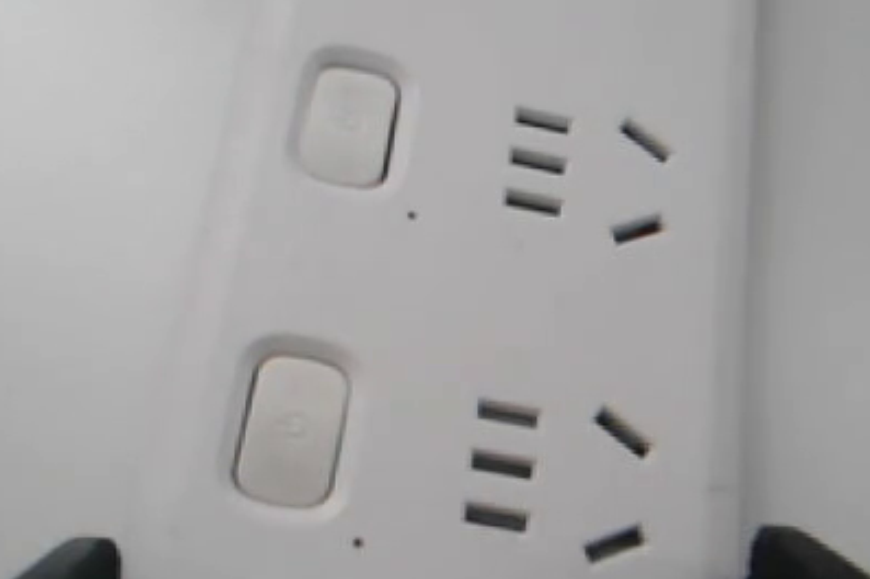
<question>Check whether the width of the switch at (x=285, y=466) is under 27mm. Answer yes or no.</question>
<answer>yes</answer>
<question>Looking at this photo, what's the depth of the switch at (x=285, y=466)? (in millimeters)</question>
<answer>122</answer>
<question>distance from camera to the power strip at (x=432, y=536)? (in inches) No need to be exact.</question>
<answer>5</answer>
